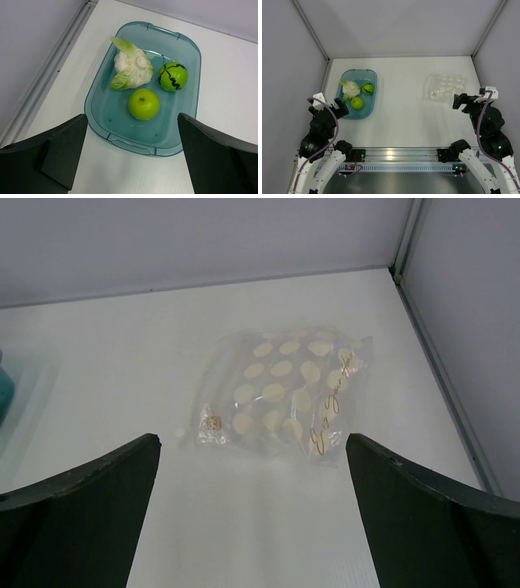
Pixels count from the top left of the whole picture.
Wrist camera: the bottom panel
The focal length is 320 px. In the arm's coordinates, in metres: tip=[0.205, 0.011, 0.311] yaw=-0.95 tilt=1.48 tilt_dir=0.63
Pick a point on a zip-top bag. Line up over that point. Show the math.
Zip-top bag: at (285, 389)
Where the gripper would land: (278, 549)
Error right in the image ≈ 0.021 m
Error up in the image ≈ 0.246 m
Image right, in the arm's axes = (cos(yaw), sin(yaw)) = (cos(-0.95), sin(-0.95)) = (0.582, -0.813)
Image up, in the arm's axes = (-sin(yaw), cos(yaw)) = (0.813, 0.582)
Move = error right * image right + error up * image up = 0.021 * (0.582, -0.813) + 0.246 * (0.813, 0.582) = (0.212, 0.126) m
New position = tip + move = (0.205, 0.011) + (0.212, 0.126) = (0.417, 0.137) m
Length of the move = sqrt(0.212^2 + 0.126^2) = 0.247 m
Already lined up (within 0.02 m)? 0.247 >= 0.02, so no
